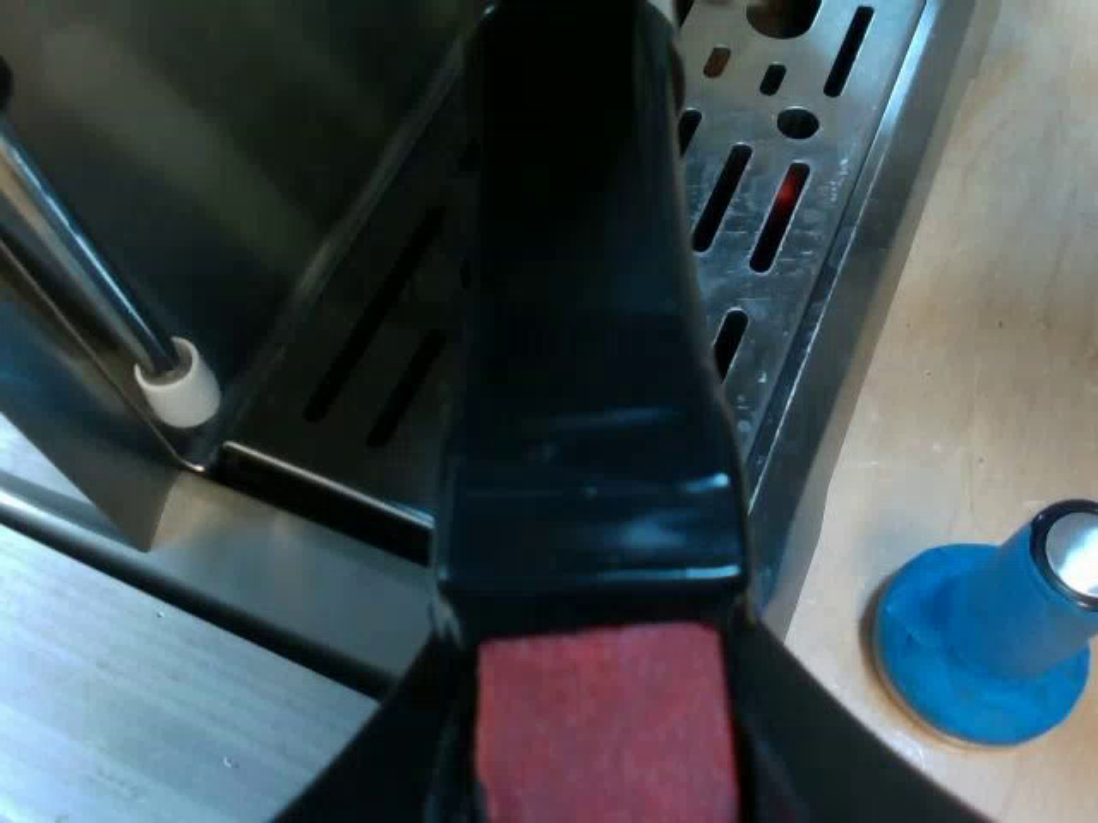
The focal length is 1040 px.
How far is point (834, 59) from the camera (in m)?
0.285
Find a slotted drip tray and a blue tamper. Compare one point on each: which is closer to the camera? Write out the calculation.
Slotted drip tray: at (807, 189), depth ≈ 26.5 cm
Blue tamper: at (987, 643), depth ≈ 23.5 cm
Depths: 23.5 < 26.5
Answer: blue tamper
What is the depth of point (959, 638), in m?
0.243
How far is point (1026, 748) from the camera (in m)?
0.257
